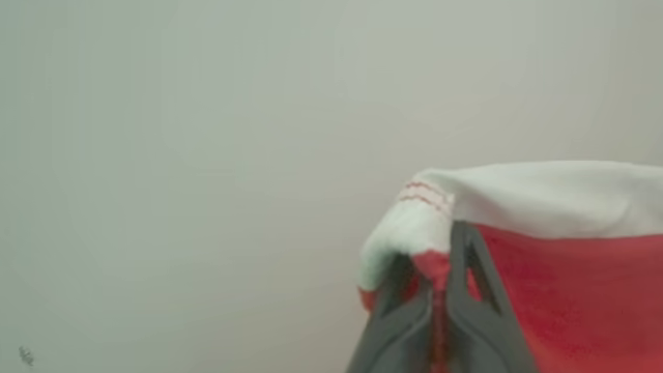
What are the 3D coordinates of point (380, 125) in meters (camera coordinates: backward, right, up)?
(-0.295, 0.029, 0.035)

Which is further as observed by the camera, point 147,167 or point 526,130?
point 526,130

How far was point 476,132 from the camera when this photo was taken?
0.323 meters

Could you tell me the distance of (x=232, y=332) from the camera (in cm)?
28.7

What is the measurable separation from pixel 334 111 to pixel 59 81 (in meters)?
0.123

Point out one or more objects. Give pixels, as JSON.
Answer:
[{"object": "garment", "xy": [630, 325]}]

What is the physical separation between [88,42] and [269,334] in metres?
0.172

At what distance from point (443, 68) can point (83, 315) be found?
0.231m

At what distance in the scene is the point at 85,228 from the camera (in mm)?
245

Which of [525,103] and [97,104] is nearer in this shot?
[97,104]

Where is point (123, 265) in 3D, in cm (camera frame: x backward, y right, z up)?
(-25.5, -9.7, -3.8)

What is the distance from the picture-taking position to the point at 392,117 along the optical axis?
296 mm

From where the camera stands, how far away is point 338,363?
325 mm

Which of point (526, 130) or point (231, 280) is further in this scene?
point (526, 130)

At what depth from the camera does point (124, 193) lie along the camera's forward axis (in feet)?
0.815

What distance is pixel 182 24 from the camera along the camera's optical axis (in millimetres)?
240

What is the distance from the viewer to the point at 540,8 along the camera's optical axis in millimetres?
322

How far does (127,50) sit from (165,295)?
0.117m
